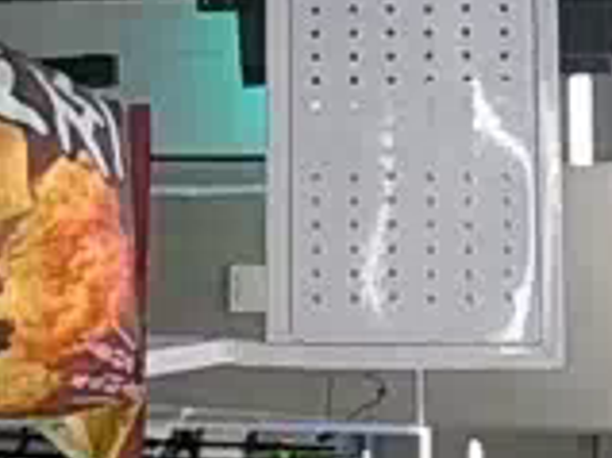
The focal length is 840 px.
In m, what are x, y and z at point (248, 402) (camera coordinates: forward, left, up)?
(2.238, 0.160, -0.454)

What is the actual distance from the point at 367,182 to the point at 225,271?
169.6 centimetres

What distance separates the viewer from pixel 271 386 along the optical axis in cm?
223.8

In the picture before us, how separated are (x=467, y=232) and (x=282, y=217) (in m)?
0.121

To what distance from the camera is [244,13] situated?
152.5 centimetres

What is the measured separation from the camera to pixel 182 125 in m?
2.244

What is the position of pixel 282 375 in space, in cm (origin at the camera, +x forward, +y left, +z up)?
(223.7, 6.9, -38.1)

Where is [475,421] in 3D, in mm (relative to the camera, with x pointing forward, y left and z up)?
(2243, -423, -489)

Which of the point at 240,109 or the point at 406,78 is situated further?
the point at 240,109

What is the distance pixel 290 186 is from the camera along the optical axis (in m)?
0.560

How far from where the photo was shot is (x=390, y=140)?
1.845 feet

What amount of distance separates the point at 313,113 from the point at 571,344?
184.7 cm

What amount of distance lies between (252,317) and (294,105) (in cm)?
170.7

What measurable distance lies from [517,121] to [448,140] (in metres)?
0.047

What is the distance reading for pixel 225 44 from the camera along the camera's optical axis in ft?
7.325

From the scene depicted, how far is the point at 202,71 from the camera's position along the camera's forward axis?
223.6 cm

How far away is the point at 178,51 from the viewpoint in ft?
7.322

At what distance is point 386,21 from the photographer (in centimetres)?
56.3

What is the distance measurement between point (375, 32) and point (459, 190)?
0.390 ft
